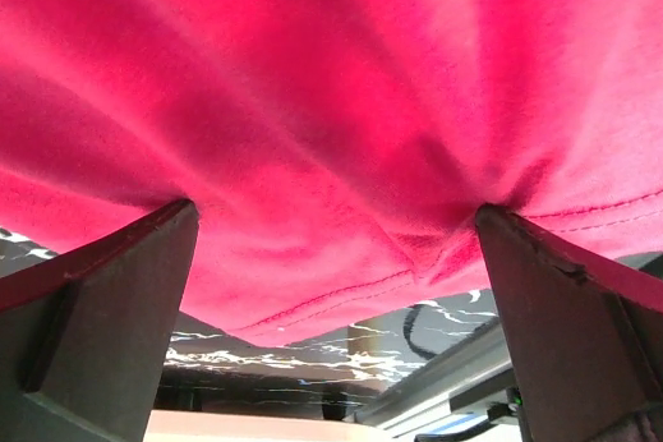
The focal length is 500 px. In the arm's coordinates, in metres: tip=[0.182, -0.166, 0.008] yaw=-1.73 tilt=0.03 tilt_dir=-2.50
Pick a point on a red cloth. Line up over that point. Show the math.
Red cloth: pixel (344, 42)
Spot straight below the gripper: (337, 213)
Gap right in the picture ≈ 0.001 m
Gap up in the picture ≈ 0.068 m
Picture right, in the arm's axes = (cos(yaw), sin(yaw)) = (cos(-1.73), sin(-1.73)) = (-0.159, -0.987)
Picture up, in the arm's axes = (-sin(yaw), cos(yaw)) = (0.987, -0.159)
Move = gap right × picture right + gap up × picture up = 0.001 × (-0.159, -0.987) + 0.068 × (0.987, -0.159) = (0.067, -0.012) m
New position = tip + move = (0.182, -0.166) + (0.067, -0.012) = (0.249, -0.178) m
Length of the move = √(0.067² + (-0.012)²) = 0.068 m
Lined up already (within 0.02 m)? 0.068 ≥ 0.02, so no
